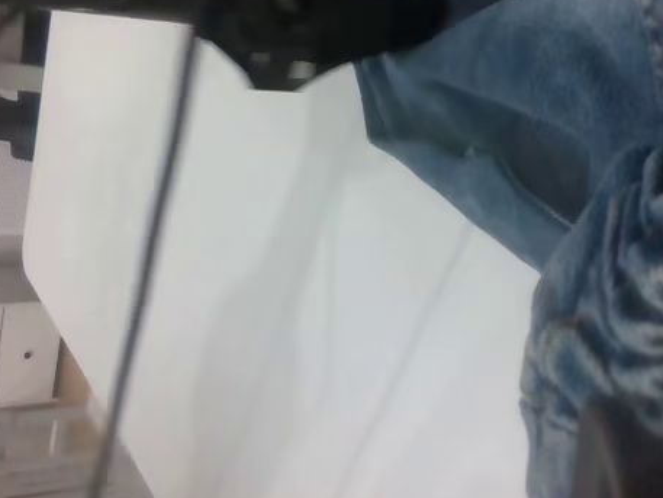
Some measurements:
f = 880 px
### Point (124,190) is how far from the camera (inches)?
27.9 in

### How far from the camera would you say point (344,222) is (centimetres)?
46.1 cm

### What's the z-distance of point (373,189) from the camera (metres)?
0.440 m

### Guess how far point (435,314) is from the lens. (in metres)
0.406 m

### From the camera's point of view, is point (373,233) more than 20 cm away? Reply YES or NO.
YES

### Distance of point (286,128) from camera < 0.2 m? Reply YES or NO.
NO

